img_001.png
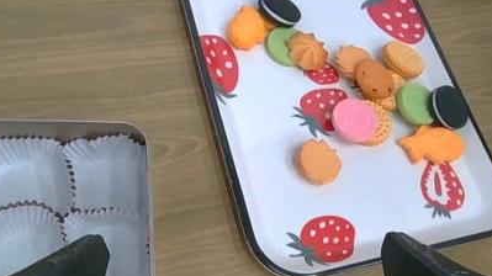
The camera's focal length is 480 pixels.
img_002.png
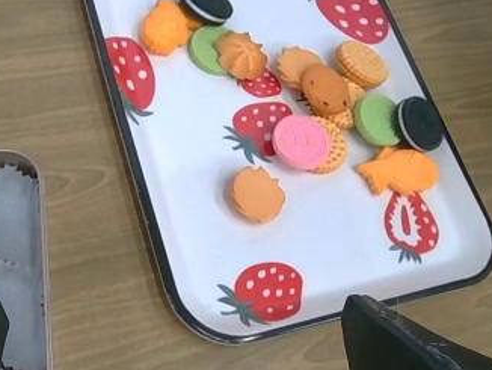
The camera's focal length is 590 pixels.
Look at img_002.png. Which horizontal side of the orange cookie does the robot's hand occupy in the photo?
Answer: Left.
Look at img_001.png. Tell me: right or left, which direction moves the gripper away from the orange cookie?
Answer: Left.
